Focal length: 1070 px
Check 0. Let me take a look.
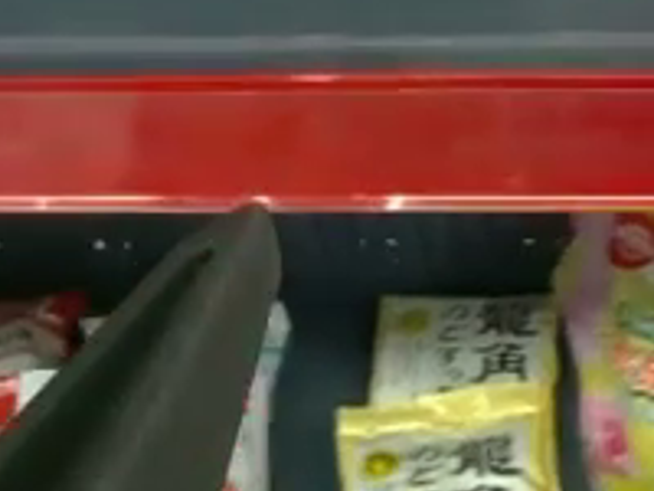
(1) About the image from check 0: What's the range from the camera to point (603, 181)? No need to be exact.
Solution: 298 mm
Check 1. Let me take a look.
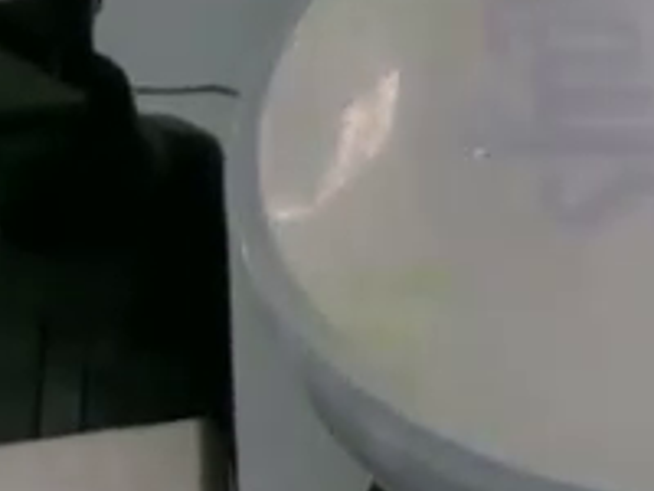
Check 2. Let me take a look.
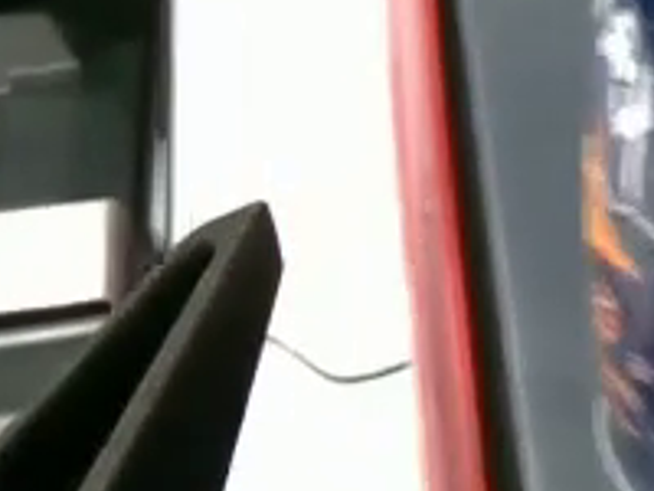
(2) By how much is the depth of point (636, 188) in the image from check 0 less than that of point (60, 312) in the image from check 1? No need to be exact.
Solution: 236 mm
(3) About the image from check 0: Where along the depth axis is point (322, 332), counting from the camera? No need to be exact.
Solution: 794 mm
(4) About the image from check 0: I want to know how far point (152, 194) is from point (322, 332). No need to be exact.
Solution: 464 mm
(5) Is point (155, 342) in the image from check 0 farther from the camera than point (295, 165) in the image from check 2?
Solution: No
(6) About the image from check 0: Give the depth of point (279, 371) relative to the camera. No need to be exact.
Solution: 780 mm
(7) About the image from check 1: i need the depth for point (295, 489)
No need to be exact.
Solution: 1216 mm
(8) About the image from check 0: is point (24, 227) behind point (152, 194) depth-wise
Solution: Yes
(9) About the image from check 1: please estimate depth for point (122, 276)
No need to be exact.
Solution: 541 mm
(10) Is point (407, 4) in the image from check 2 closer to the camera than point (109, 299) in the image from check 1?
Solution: Yes
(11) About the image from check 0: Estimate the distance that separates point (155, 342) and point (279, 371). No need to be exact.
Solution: 673 mm
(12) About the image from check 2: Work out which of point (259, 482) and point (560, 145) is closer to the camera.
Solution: Point (560, 145)
